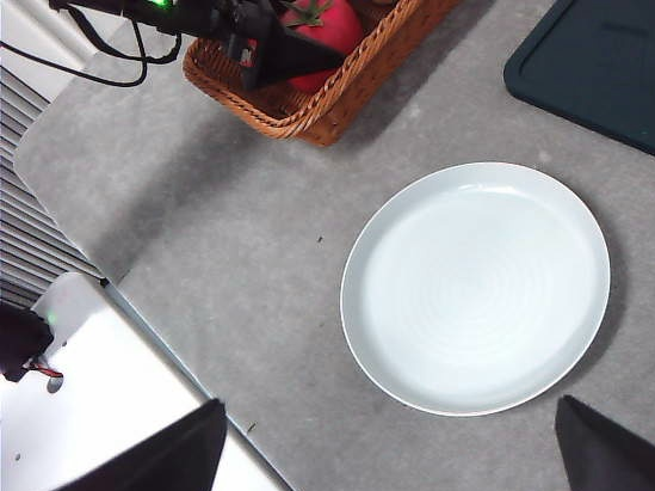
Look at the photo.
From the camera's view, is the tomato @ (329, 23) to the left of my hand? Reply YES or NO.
YES

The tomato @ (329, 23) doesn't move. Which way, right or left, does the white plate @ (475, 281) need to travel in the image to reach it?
left

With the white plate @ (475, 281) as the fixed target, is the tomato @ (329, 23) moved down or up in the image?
down

